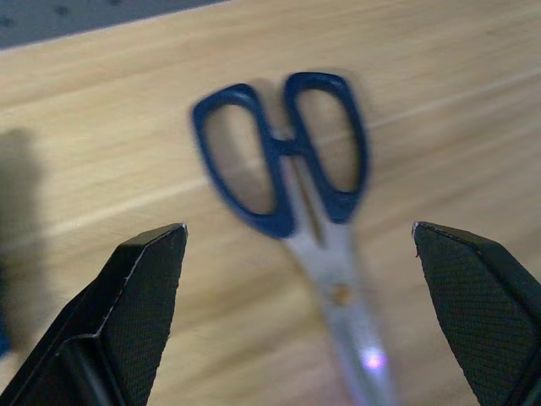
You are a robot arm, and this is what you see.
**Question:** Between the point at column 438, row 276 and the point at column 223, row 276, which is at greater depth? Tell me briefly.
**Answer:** The point at column 223, row 276.

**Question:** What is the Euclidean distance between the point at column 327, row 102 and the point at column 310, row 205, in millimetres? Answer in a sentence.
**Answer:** It comes to 55 mm.

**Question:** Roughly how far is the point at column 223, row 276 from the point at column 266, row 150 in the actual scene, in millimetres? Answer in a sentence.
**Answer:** It comes to 56 mm.

